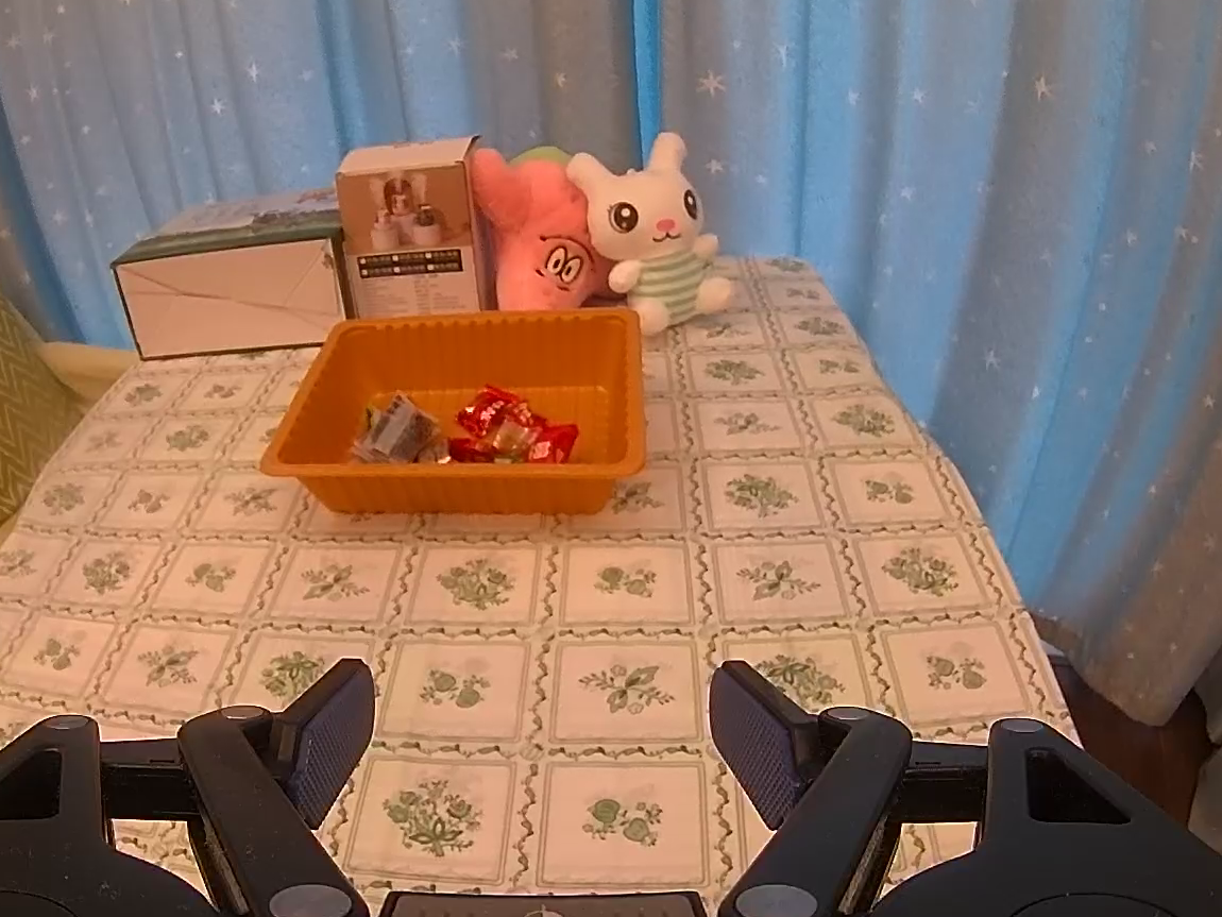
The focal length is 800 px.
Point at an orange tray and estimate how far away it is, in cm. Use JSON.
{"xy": [571, 367], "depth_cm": 69.2}
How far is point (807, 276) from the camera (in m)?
0.877
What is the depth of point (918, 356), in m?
1.011
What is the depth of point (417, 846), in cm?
38.1
